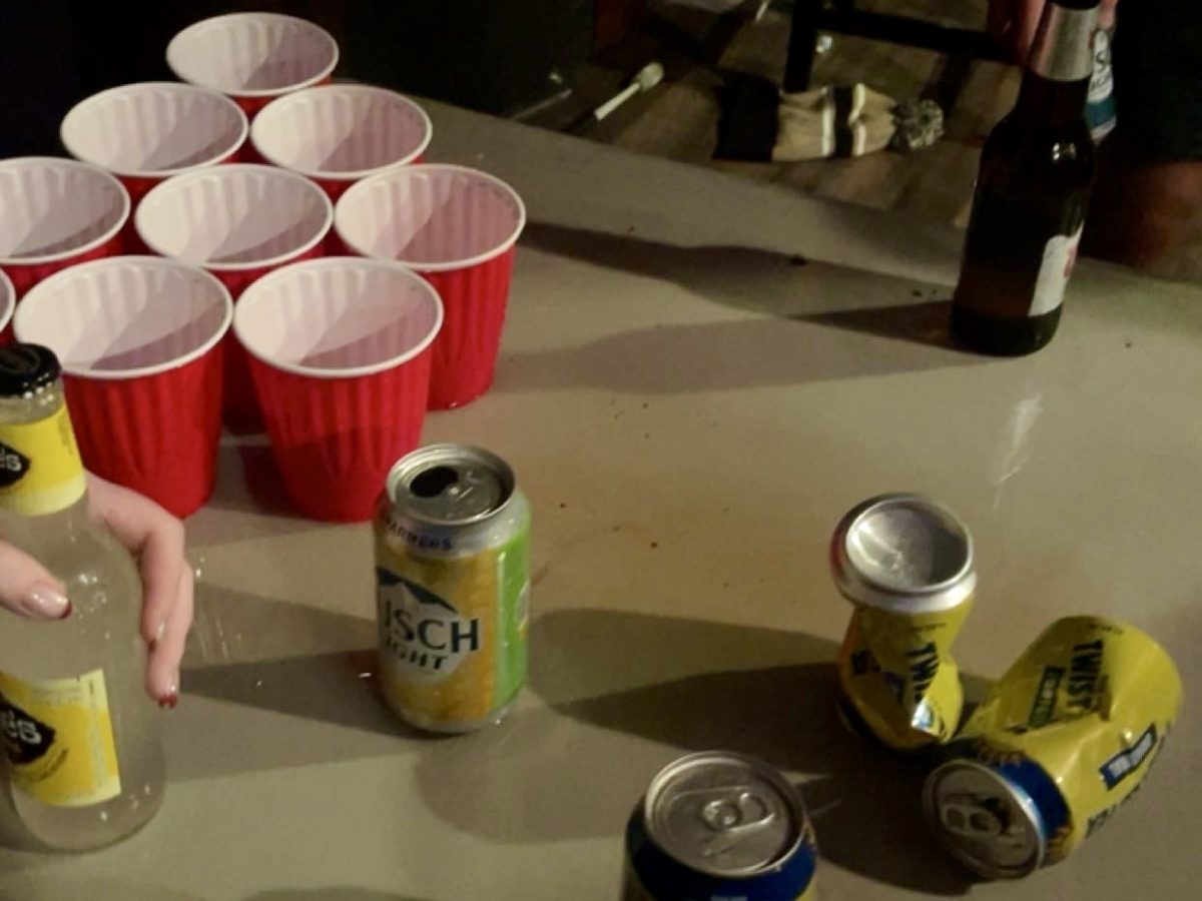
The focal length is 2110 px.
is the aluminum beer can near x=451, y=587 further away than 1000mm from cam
no
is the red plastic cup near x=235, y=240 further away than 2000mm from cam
no
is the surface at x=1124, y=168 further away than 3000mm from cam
no
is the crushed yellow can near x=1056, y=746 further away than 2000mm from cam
no
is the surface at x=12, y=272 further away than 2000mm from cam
no
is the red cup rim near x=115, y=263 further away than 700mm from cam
yes
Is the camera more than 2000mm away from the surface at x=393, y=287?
no
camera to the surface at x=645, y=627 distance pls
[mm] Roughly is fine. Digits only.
949
